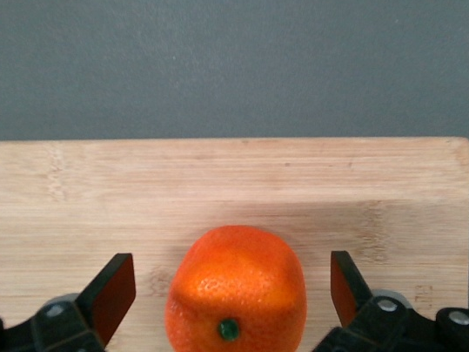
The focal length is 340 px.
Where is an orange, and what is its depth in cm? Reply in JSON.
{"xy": [237, 294], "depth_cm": 13.7}
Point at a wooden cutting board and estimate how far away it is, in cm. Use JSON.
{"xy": [59, 206], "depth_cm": 19.7}
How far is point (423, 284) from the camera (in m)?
0.193
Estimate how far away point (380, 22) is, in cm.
20.0
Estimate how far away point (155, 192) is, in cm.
19.5
